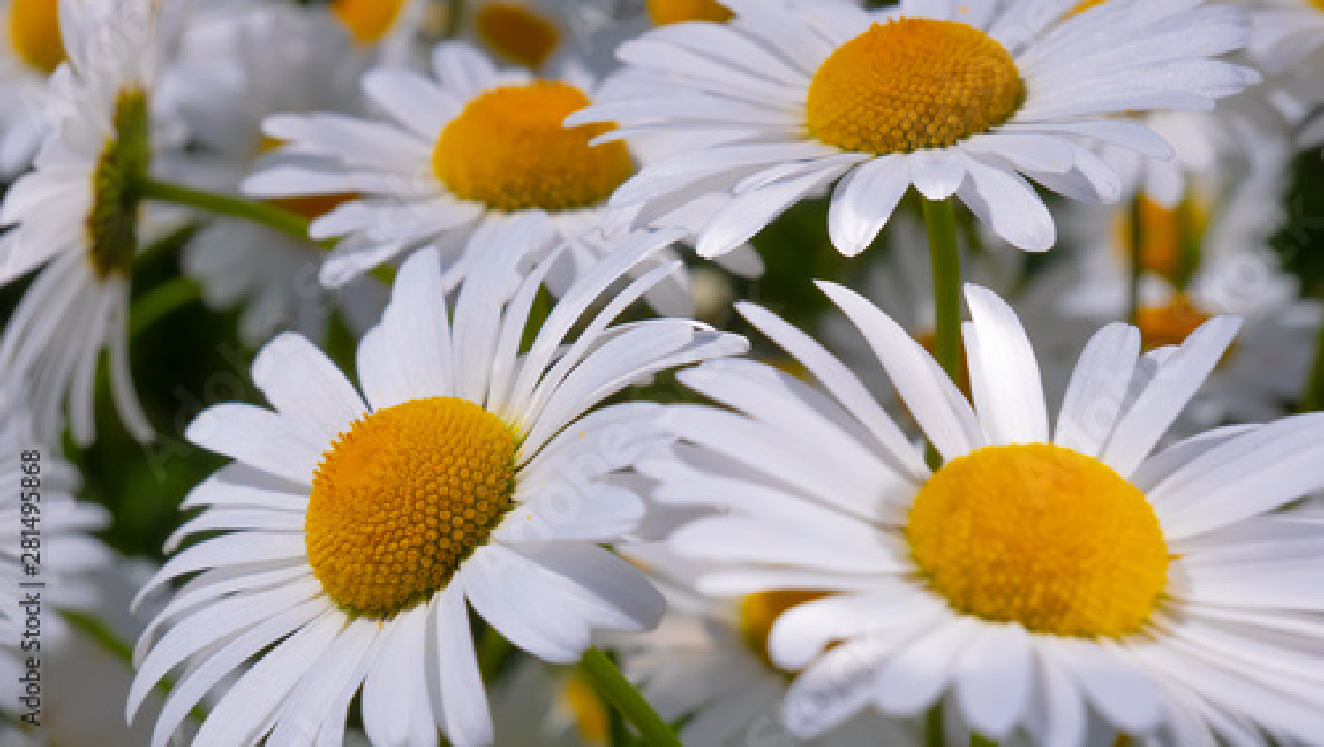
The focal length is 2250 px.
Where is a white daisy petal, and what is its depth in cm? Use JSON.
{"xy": [914, 377], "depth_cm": 19.0}
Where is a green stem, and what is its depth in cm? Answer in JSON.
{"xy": [946, 284], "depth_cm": 20.7}
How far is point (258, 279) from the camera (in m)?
0.33
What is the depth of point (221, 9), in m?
0.34
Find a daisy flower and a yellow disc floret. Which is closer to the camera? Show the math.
Daisy flower: at (456, 170), depth ≈ 24.1 cm
Yellow disc floret: at (1039, 541), depth ≈ 17.7 cm
Comparison: 17.7 < 24.1
Closer to the camera: yellow disc floret
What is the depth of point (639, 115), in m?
0.21
